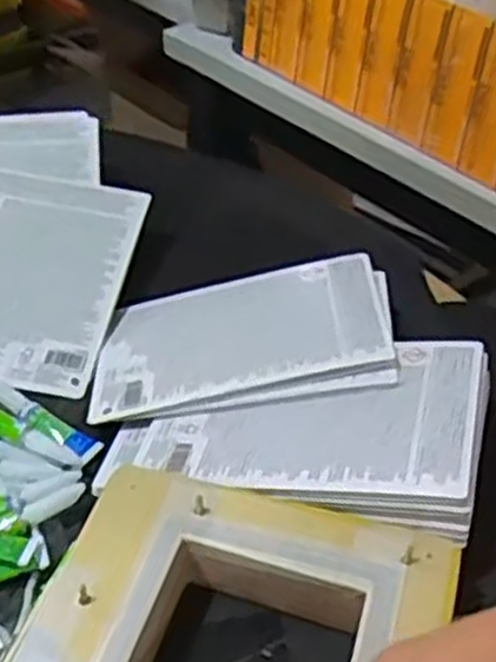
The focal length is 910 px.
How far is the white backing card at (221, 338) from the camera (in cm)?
53.0
